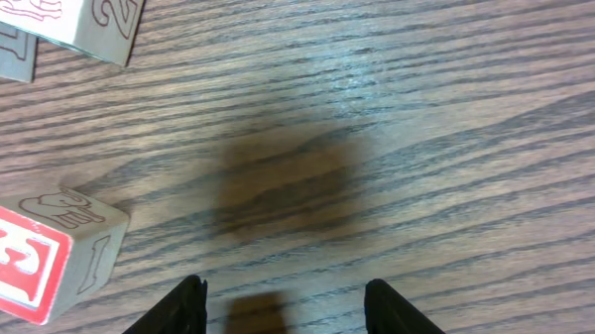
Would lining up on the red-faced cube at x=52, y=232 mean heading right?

no

